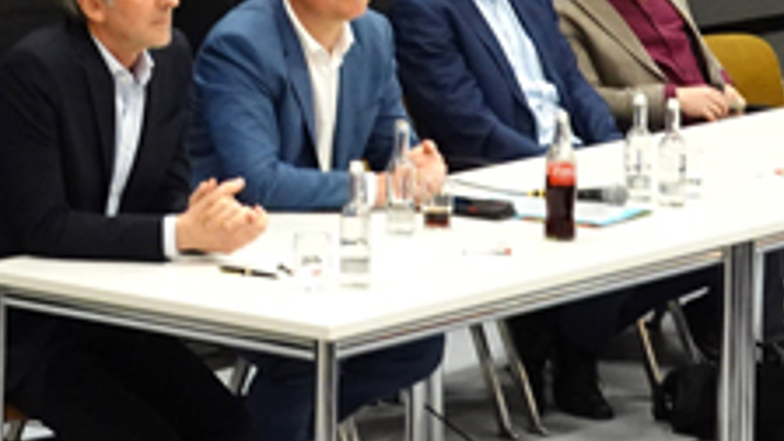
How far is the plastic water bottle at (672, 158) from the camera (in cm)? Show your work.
Edges: (672, 98), (672, 207)
Real size ≈ 19.7 cm
Apparent size = 207 − 98 = 109 px
Focal length ≈ 2670 px
Depth = focal length × real size ÷ apparent size = 2670 × 19.7 ÷ 109 = 482.6 cm
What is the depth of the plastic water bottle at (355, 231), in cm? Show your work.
Edges: (361, 161), (352, 287)
Real size ≈ 19.2 cm
Apparent size = √((361 − 352)² + (287 − 161)²) = 126 px
Depth = focal length × real size ÷ apparent size = 2670 × 19.2 ÷ 126 = 406.9 cm
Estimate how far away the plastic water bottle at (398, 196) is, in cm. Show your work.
Edges: (397, 117), (406, 235)
Real size ≈ 19.5 cm
Apparent size = √((406 − 397)² + (235 − 117)²) = 118 px
Depth = focal length × real size ÷ apparent size = 2670 × 19.5 ÷ 118 = 441.2 cm
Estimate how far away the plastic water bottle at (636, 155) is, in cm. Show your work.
Edges: (638, 89), (638, 206)
Real size ≈ 20.9 cm
Apparent size = 206 − 89 = 117 px
Depth = focal length × real size ÷ apparent size = 2670 × 20.9 ÷ 117 = 476.9 cm
